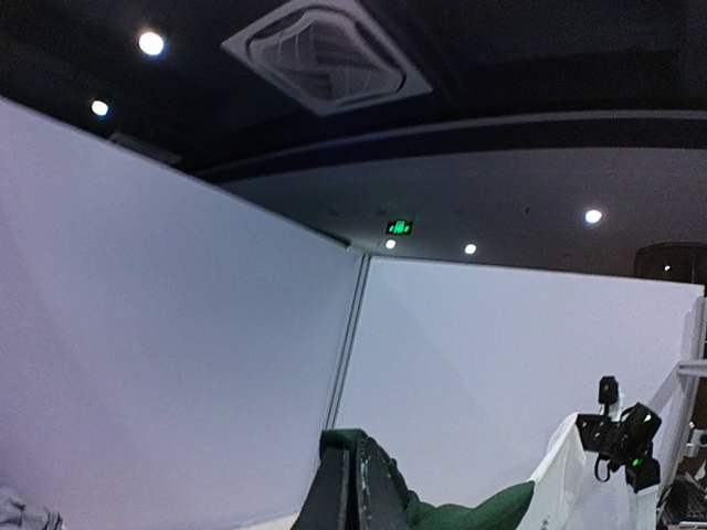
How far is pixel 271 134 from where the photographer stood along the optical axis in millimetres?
2953

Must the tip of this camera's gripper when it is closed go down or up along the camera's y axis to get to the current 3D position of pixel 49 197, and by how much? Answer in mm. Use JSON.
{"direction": "up", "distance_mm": 174}

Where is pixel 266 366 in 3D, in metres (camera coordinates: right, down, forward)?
(-0.236, 0.298, 1.009)

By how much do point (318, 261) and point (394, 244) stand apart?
3108 mm

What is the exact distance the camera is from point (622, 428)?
0.50 m

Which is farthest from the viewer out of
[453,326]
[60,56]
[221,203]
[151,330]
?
[60,56]

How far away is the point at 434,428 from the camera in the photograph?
0.98 meters

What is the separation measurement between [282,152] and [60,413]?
9.352ft

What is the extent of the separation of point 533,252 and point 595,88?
2044 millimetres

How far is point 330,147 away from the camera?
290.2cm

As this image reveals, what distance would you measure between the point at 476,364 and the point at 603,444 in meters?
0.48

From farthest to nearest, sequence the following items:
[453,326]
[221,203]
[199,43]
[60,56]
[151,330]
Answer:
[60,56]
[199,43]
[453,326]
[221,203]
[151,330]

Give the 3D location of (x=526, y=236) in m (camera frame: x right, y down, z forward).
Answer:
(1.622, -0.214, 3.220)

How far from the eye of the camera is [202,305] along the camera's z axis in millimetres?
847

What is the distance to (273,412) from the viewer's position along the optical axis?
3.373 ft

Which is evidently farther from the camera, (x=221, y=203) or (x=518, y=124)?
(x=518, y=124)

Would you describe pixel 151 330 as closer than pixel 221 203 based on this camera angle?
Yes

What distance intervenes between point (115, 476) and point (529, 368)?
1.06 metres

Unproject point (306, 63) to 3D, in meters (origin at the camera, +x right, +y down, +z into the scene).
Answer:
(-0.277, -1.227, 2.120)

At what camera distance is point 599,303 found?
2.634 feet

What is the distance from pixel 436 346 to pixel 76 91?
387.4cm

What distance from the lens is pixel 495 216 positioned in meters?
3.08

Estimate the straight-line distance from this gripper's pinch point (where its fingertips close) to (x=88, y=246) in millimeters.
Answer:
757

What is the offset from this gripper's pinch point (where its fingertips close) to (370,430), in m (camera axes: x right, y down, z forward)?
(0.062, 0.487, 1.018)

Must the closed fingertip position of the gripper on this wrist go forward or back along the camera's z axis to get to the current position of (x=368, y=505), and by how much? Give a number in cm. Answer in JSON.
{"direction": "back", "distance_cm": 3.1}

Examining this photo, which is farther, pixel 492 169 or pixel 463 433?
pixel 492 169

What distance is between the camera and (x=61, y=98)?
112.63 inches
